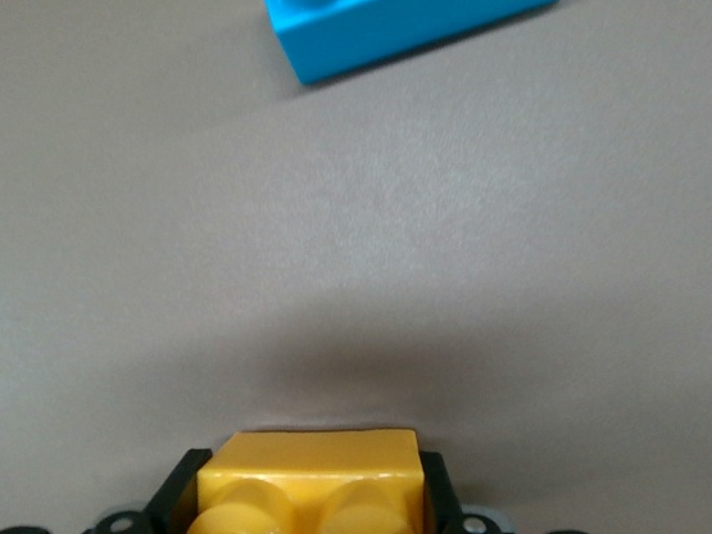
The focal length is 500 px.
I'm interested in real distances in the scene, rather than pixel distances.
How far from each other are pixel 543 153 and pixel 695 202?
53mm

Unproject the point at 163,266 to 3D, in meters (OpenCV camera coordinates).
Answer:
(-0.069, 0.000, 0.178)

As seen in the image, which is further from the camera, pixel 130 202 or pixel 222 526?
pixel 130 202

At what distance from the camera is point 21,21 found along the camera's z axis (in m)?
0.184

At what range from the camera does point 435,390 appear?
0.170 m

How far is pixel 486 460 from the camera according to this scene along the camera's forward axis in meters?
0.168

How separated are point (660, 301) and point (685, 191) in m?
0.037

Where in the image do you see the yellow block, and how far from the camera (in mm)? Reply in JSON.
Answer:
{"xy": [316, 466], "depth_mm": 137}

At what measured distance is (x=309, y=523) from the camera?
5.17 inches

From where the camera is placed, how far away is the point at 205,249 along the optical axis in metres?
0.177

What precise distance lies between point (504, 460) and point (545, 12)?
0.153m

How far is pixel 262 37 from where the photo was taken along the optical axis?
178 millimetres

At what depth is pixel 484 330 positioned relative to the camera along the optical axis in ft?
0.557

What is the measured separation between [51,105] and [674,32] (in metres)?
0.220

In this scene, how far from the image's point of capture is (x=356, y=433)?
0.547 ft

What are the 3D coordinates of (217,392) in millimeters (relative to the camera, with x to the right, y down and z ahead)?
(-49, 45, 175)

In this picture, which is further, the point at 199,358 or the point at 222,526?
the point at 199,358
